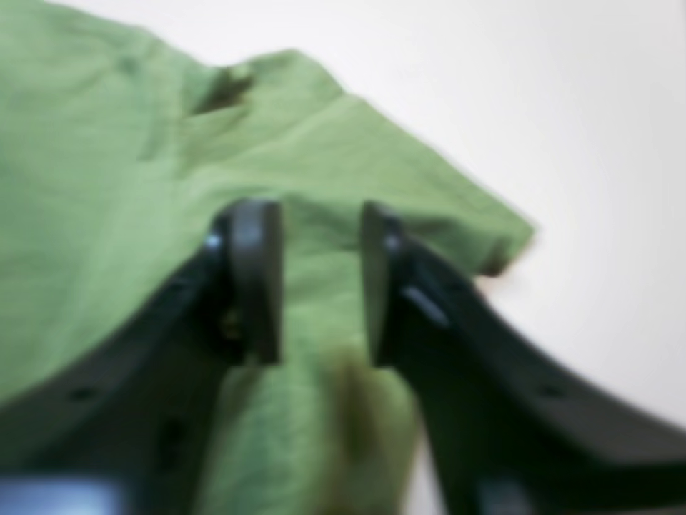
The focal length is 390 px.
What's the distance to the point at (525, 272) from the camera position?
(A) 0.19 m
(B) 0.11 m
(A) 0.19 m
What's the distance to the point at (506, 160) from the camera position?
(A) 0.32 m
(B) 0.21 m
(B) 0.21 m
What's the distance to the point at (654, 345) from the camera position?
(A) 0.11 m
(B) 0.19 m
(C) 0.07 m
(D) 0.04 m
(B) 0.19 m
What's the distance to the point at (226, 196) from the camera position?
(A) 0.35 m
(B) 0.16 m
(B) 0.16 m
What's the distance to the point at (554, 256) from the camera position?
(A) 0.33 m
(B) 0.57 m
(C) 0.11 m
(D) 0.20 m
(D) 0.20 m
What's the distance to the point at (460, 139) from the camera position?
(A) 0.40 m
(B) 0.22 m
(B) 0.22 m
